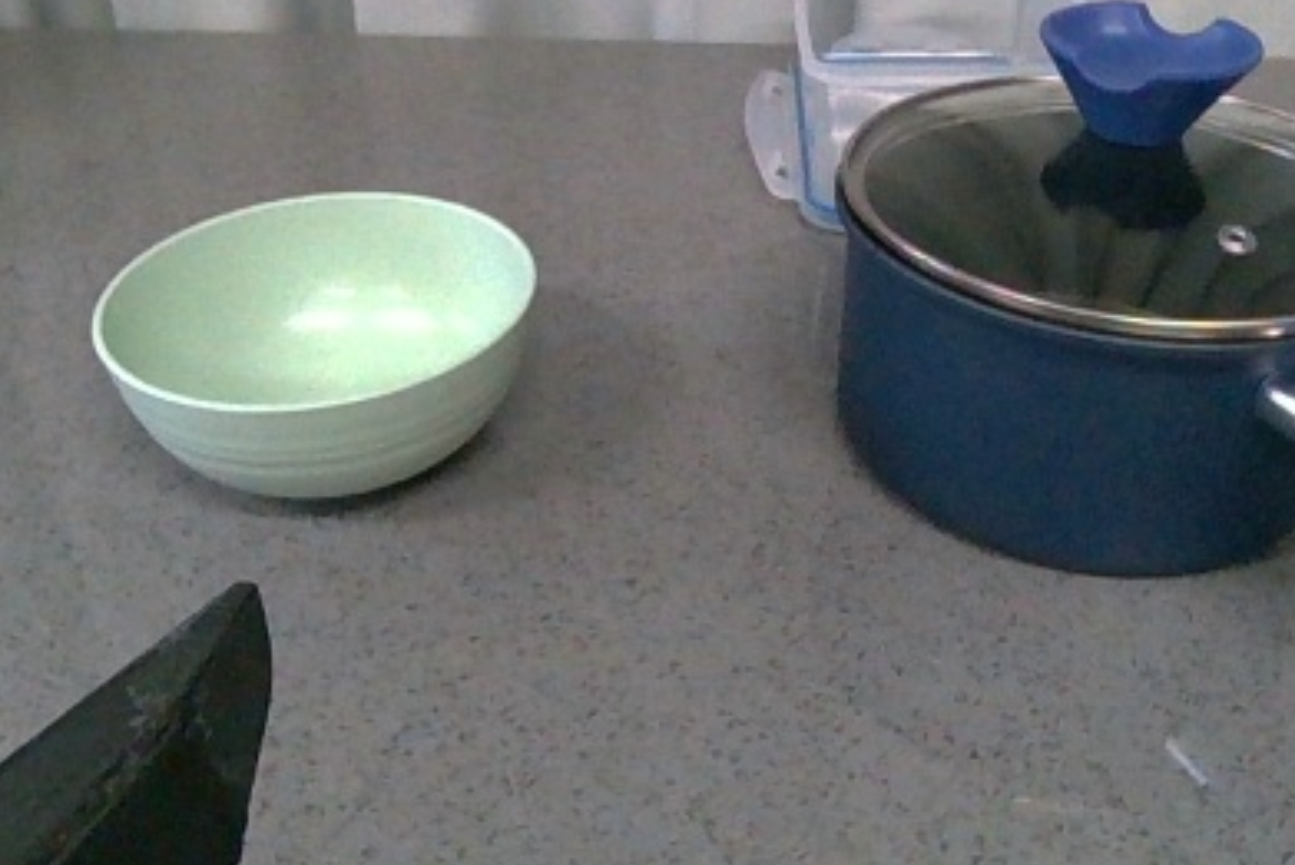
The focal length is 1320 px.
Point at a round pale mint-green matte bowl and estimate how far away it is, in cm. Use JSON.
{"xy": [319, 343], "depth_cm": 46.5}
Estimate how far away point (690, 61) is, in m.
0.743
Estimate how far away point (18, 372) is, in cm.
47.0
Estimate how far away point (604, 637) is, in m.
0.358
